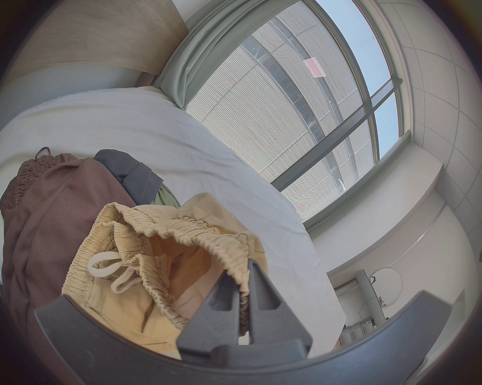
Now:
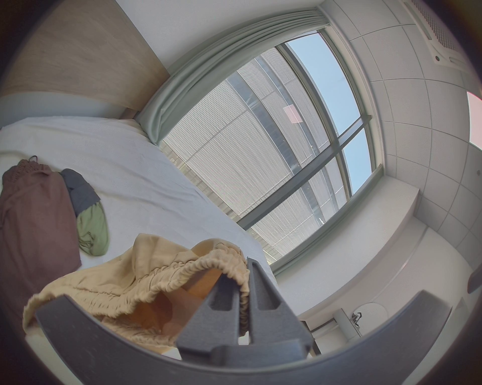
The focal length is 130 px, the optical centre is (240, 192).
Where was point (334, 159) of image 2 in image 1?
[366, 120]
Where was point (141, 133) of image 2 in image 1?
[167, 99]
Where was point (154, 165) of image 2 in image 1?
[192, 131]
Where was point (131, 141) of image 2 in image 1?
[161, 108]
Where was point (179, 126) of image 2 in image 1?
[206, 86]
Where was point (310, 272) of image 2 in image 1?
[338, 232]
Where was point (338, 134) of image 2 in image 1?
[370, 94]
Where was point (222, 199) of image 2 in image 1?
[256, 161]
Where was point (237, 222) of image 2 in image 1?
[271, 184]
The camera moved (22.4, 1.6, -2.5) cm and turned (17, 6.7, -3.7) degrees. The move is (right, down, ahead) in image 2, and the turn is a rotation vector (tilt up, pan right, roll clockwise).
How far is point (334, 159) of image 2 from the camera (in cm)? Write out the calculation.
In image 1: (366, 120)
Lens distortion: too large to triangulate
Estimated depth ≈ 152.1 cm
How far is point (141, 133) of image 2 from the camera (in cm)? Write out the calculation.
In image 1: (167, 99)
Lens distortion: too large to triangulate
Estimated depth ≈ 81.1 cm
